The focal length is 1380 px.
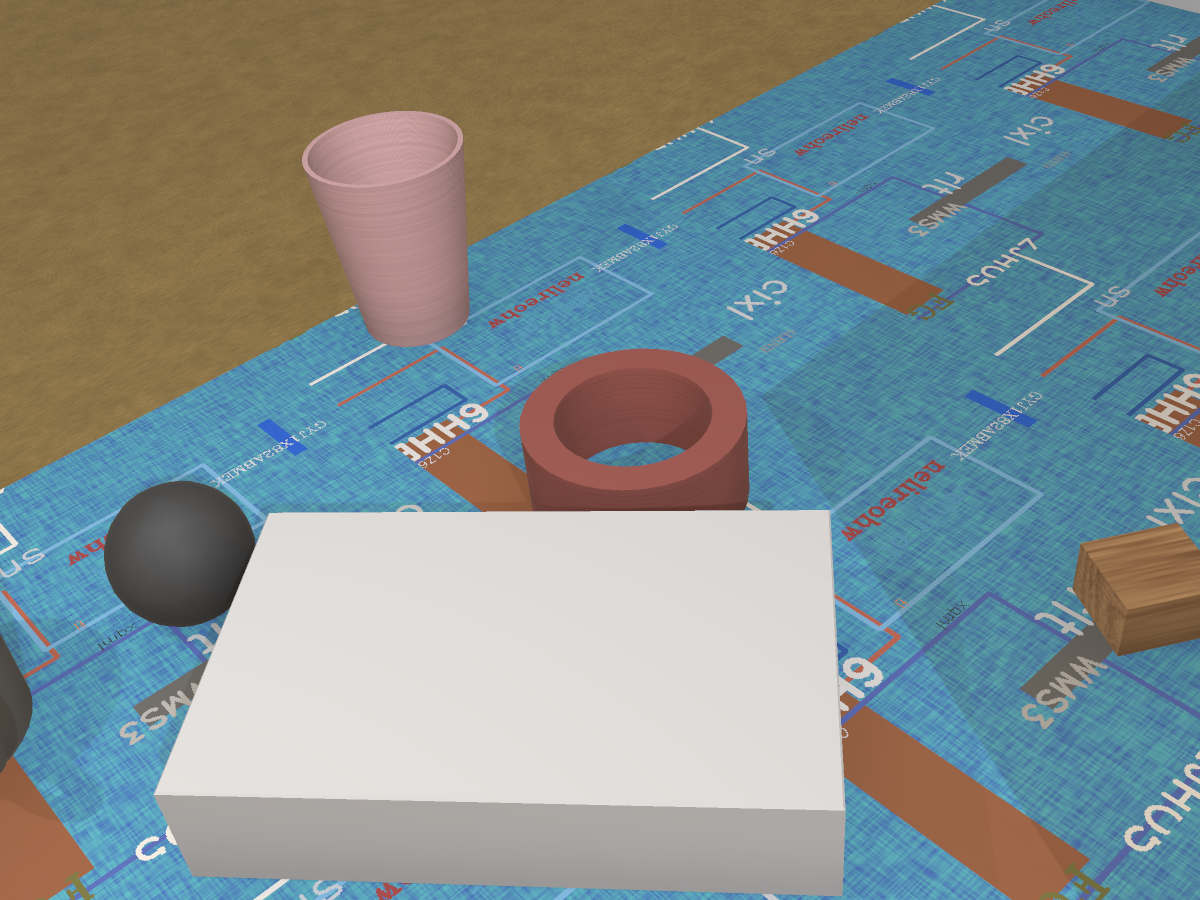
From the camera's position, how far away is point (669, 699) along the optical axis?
51.5 centimetres

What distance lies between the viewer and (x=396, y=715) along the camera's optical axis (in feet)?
1.711

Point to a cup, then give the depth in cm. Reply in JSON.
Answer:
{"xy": [397, 221], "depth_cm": 74.2}

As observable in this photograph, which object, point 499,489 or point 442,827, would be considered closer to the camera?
point 442,827

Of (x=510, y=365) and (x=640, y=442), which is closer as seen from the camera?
(x=640, y=442)

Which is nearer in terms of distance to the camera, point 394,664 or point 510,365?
point 394,664

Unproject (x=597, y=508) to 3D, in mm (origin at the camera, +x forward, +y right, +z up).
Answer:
(628, -1, -27)

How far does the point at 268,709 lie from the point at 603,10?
322.7 centimetres

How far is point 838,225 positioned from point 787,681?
42.5 centimetres

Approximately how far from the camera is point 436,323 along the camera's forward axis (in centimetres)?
79.8

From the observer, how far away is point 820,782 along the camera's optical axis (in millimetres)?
481

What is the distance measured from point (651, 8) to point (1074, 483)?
10.012 ft

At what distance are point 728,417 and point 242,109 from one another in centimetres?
286.2

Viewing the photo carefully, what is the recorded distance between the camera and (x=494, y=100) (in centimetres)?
316.4

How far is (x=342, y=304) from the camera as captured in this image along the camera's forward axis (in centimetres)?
255.0

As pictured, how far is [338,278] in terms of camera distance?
8.604 feet

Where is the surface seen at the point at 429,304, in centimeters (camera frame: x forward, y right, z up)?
(78.7, -9.7, 8.3)

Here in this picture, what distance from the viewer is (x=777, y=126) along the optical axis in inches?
38.48
